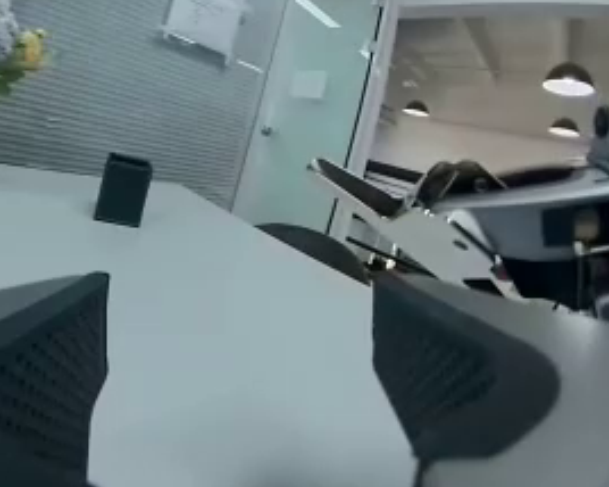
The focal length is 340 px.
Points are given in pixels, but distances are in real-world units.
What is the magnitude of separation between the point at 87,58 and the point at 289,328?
3.165 feet

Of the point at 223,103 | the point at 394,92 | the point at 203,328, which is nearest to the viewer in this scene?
the point at 203,328

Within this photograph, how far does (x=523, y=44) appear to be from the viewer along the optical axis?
3618 mm

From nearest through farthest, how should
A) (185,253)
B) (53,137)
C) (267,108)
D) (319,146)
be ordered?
(185,253) → (53,137) → (267,108) → (319,146)

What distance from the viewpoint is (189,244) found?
24.48 inches

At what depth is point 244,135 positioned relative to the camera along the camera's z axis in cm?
142.5

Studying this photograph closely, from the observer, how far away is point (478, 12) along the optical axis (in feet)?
6.164

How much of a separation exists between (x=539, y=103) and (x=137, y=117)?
5.319m

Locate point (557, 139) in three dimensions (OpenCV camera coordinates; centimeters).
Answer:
(363.5, -117.0, 434.2)

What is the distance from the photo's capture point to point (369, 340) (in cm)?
49.6

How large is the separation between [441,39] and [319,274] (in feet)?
14.602

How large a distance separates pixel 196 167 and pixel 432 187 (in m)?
1.246

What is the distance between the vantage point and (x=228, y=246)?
0.680 metres

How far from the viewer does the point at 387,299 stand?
0.101m

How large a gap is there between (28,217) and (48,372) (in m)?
0.551

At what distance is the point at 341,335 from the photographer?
0.488 metres

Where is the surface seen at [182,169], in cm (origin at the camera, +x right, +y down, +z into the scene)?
(-46.7, -26.9, 125.7)

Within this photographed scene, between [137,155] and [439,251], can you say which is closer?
[439,251]

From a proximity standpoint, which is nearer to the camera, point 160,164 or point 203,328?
point 203,328

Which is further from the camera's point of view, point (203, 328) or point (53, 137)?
point (53, 137)

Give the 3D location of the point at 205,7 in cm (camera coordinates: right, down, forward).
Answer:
(-34.8, -84.5, 101.2)

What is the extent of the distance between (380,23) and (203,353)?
230.9 cm

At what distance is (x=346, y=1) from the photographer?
1.720 metres
